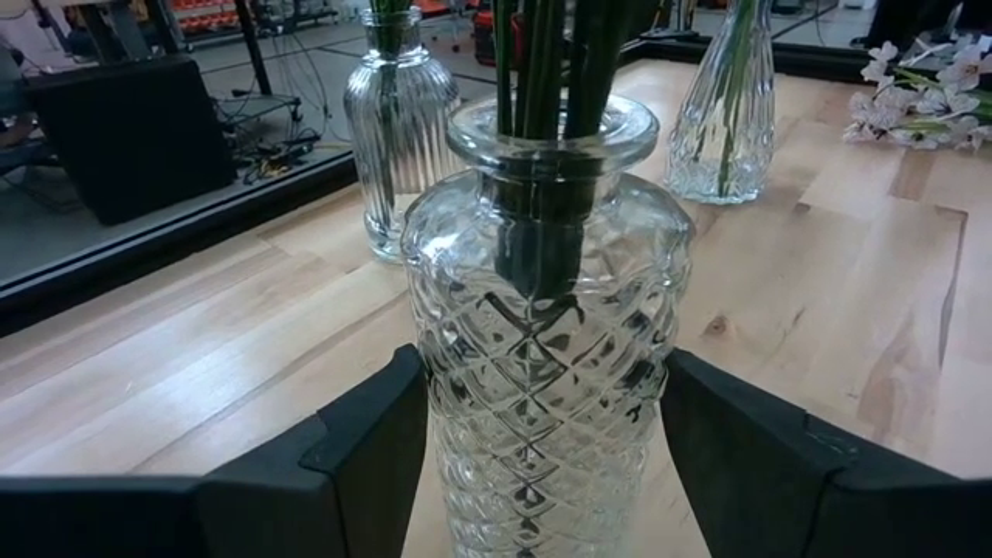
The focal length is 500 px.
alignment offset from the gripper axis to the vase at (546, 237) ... 0.1 inches to the left and 1.3 inches up
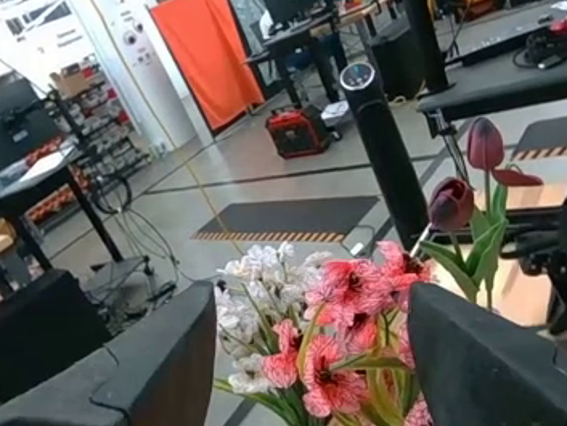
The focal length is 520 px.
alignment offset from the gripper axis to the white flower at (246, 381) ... 1.0 inches to the left and 7.8 inches down
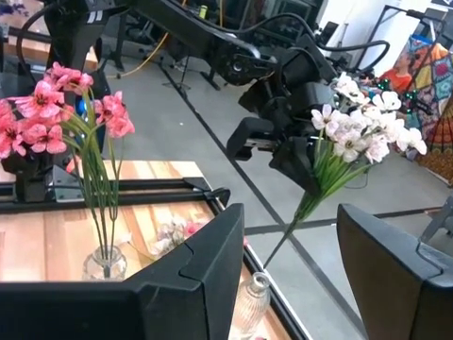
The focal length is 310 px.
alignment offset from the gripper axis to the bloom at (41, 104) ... 9.3 inches to the left and 0.3 inches up
